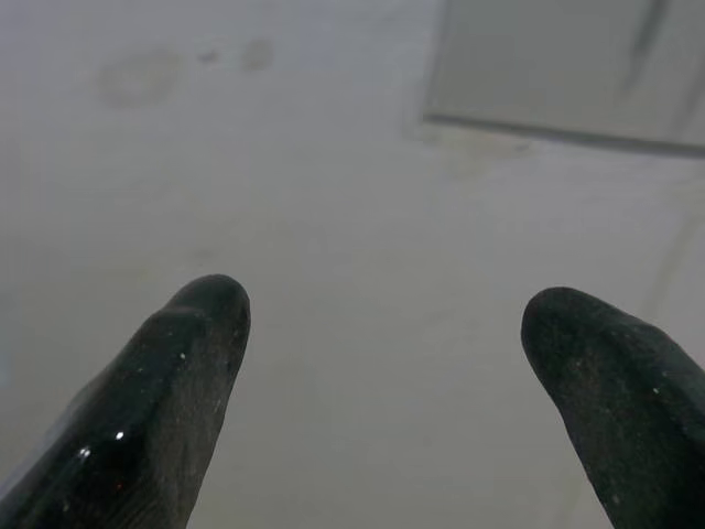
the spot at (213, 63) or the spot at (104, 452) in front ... The spot at (104, 452)
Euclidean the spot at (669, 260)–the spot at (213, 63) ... 48.9 cm
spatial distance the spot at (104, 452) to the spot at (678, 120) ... 49.8 cm
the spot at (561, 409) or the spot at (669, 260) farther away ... The spot at (669, 260)
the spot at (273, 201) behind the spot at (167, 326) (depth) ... 35.6 cm
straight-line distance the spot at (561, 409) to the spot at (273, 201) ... 37.3 cm
